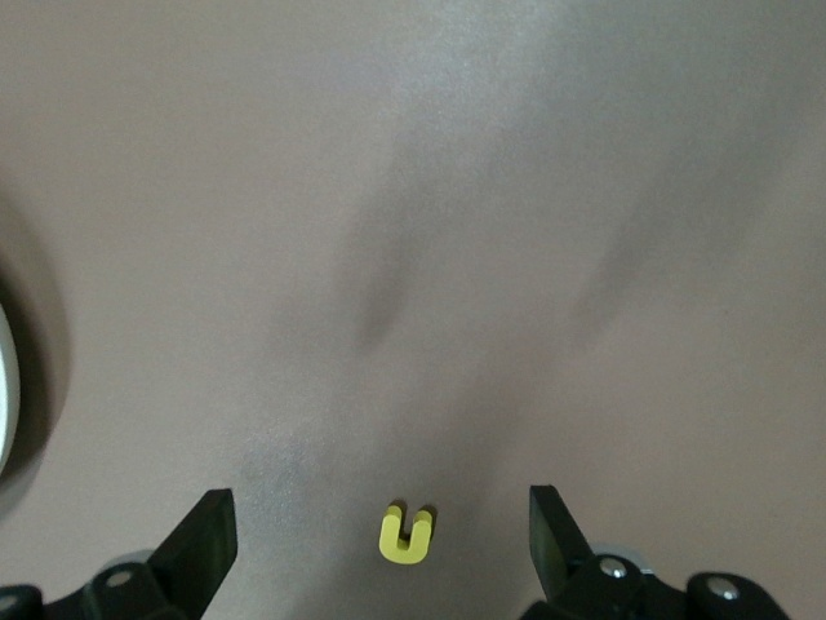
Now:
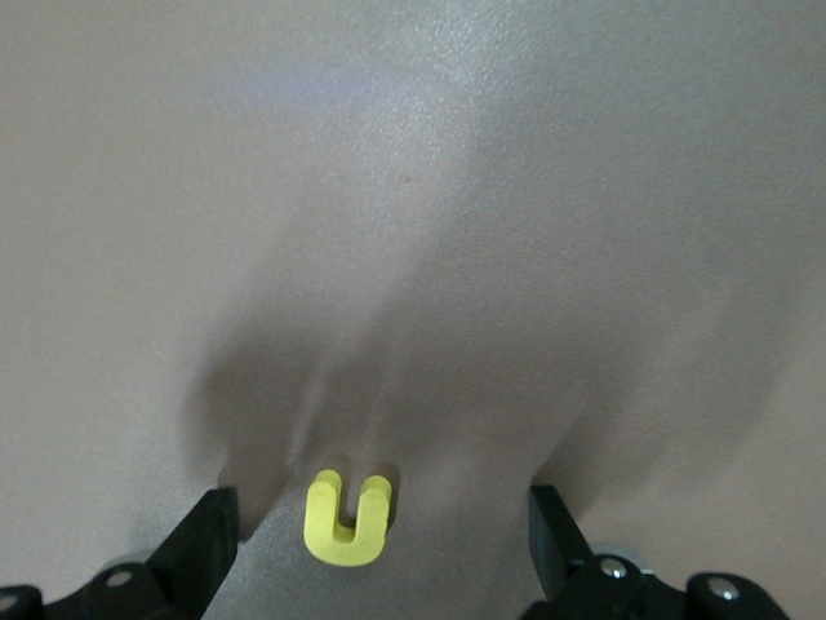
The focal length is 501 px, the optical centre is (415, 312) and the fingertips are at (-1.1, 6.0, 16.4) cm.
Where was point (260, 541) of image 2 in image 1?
[346, 543]
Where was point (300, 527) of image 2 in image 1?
[376, 538]
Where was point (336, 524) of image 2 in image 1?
[398, 538]
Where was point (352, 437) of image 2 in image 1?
[407, 471]
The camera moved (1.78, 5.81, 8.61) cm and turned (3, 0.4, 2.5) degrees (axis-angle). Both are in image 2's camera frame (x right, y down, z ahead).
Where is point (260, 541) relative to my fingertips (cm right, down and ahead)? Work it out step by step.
In image 1: (346, 543)
Lens distortion: small
With the camera's turn undone = (346, 543) rotated by (-3, -0.4, -2.5) degrees = (352, 579)
Shift in x = 352 - 260 = 92 px
Pixels from centre = 352 - 415 = -63 px
Depth = (focal length * move right - pixels from centre * move ahead) / shift = (501 * 1.78 - (-63) * 8.61) / 92 = (891.78 - (-542.43)) / 92 = 1434.21 / 92 = 15.6 cm
Right of the camera ≈ -4.9 cm
Down from the camera ≈ 7.2 cm
Offset = (right, down, depth) - fingertips = (-4.9, 7.2, 15.6) - (-1.1, 6.0, 16.4) = (-3.8, 1.2, -0.8) cm
Between the fingers? maybe
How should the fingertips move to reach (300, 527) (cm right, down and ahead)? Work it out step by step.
In image 1: (376, 538)
Lens distortion: small
With the camera's turn undone = (376, 538) rotated by (-3, -0.4, -2.5) degrees = (382, 572)
Shift in x = 382 - 300 = 82 px
Pixels from centre = 382 - 415 = -33 px
Depth = (focal length * move right - pixels from centre * move ahead) / shift = (501 * 1.78 - (-33) * 8.61) / 82 = (891.78 - (-284.13)) / 82 = 1175.91 / 82 = 14.3 cm
Right of the camera = (x - centre x) * depth / focal length = (300 - 415) * 14.3 / 501 = -3.3 cm
Down from the camera = (y - centre y) * depth / focal length = (527 - 312) * 14.3 / 501 = 6.1 cm
Offset = (right, down, depth) - fingertips = (-3.3, 6.1, 14.3) - (-1.1, 6.0, 16.4) = (-2.2, 0.1, -2.1) cm
Between the fingers? maybe
